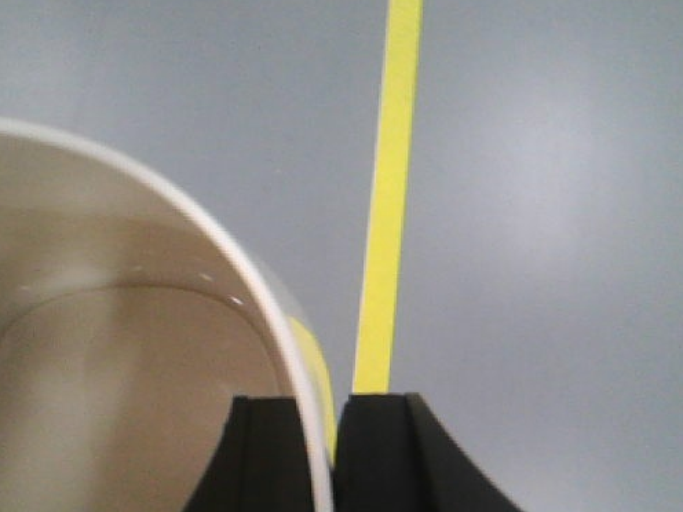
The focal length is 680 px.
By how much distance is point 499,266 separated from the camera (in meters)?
1.103

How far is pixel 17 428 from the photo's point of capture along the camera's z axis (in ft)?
0.622

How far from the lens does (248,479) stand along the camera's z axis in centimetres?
9.0

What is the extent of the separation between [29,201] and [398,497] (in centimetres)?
9.9

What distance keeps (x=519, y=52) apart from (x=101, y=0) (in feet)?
2.491

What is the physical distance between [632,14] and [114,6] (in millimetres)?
921

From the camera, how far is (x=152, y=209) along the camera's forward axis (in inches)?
5.69

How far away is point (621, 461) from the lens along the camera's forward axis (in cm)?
102.3

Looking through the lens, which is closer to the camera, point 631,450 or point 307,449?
point 307,449

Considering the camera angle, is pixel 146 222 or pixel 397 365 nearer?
pixel 146 222

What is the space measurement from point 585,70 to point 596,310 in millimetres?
417

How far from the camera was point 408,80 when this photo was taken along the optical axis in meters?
1.188

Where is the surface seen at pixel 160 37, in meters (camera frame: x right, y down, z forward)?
(-0.325, -0.392, 1.223)

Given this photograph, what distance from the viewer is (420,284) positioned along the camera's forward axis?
1100 millimetres

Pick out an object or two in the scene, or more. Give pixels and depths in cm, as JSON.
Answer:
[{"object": "white bin", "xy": [66, 406], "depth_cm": 19.4}]

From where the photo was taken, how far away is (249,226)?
3.705 ft

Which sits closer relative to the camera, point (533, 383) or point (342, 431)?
point (342, 431)

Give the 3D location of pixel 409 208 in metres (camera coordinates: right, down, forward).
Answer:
(0.113, -0.079, 1.133)
